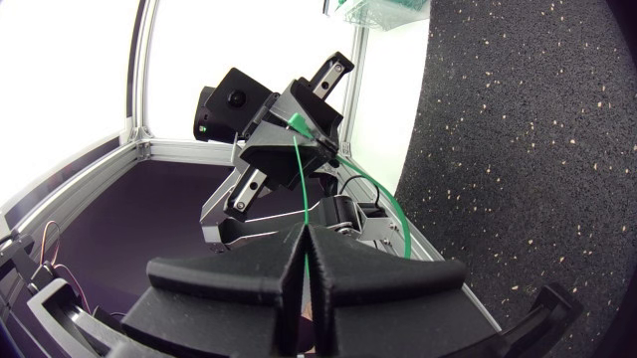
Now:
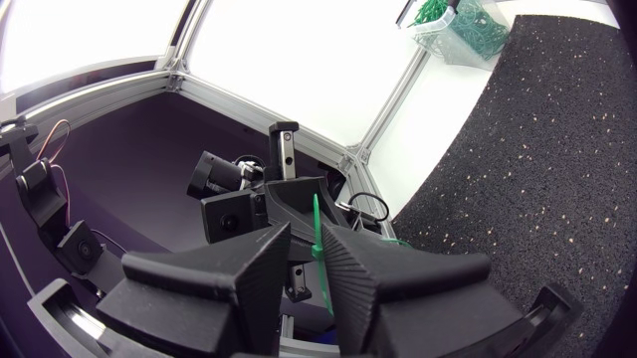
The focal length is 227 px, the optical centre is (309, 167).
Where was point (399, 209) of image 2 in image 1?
[395, 186]
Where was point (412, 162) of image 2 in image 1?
[390, 136]
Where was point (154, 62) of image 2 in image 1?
[118, 138]
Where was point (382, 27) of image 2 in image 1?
[313, 22]
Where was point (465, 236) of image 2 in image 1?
[466, 184]
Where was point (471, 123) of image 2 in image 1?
[429, 75]
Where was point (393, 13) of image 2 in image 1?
[318, 5]
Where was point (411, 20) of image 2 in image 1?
[335, 4]
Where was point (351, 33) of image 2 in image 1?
[287, 40]
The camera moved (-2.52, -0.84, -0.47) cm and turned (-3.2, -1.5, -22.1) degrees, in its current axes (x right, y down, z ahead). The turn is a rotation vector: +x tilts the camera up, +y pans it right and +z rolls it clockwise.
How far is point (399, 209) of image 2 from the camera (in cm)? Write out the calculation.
In image 1: (395, 186)
Lens distortion: too large to triangulate
Estimated depth ≈ 48.9 cm
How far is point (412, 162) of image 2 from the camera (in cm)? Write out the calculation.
In image 1: (390, 136)
Lens distortion: too large to triangulate
Estimated depth ≈ 52.0 cm
